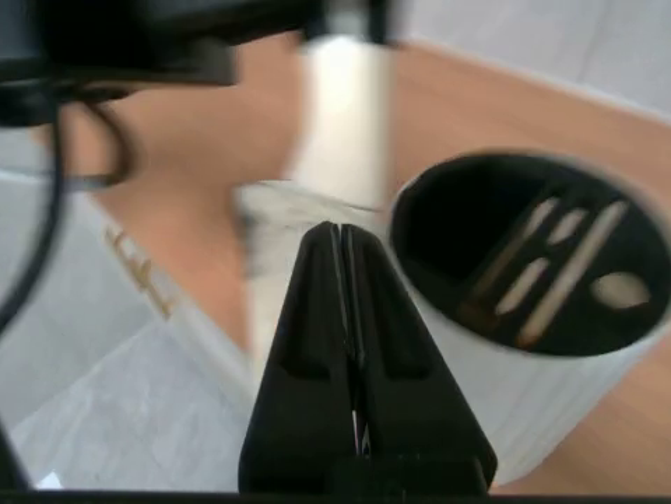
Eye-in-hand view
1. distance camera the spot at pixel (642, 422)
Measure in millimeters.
It's 363 millimeters away.
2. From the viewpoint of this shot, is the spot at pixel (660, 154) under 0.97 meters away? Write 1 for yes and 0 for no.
1
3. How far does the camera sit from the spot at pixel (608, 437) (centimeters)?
Depth: 35.6 centimeters.
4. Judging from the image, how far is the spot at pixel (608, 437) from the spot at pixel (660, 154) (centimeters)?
roughly 37.6 centimeters
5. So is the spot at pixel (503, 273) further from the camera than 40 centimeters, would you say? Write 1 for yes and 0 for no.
0
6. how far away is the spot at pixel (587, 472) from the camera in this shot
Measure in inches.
I'd estimate 13.4 inches.
